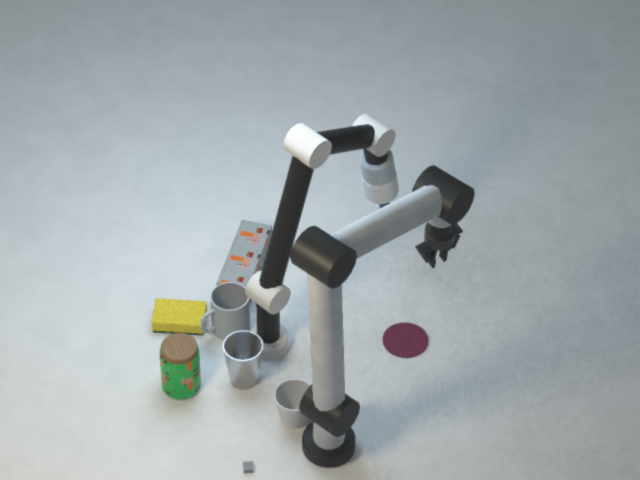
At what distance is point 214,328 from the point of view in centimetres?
432.0

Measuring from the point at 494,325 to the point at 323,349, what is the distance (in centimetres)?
65.2

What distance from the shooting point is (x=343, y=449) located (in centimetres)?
408.2

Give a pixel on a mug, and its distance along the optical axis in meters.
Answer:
[227,310], 4.261 meters

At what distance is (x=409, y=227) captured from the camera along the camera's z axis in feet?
12.42

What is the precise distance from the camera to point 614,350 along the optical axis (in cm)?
432.5

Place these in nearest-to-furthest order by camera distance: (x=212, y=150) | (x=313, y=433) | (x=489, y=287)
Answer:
1. (x=313, y=433)
2. (x=489, y=287)
3. (x=212, y=150)

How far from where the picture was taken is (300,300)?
441.8 cm

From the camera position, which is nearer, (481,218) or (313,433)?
(313,433)

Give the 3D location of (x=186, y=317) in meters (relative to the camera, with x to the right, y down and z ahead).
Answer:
(-0.292, 0.170, 4.332)

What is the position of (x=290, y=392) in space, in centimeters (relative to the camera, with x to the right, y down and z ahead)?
(-6.2, 32.2, 417.6)

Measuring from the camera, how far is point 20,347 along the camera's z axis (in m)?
4.31

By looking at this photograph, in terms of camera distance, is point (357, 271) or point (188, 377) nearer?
point (188, 377)

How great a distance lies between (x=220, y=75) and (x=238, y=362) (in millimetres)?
1040

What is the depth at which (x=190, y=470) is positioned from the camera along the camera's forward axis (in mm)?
4083

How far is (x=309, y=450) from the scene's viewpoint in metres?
4.08

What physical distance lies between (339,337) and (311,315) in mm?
84

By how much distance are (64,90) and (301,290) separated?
892 millimetres

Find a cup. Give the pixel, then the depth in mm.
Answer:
(291, 402), 4192 mm
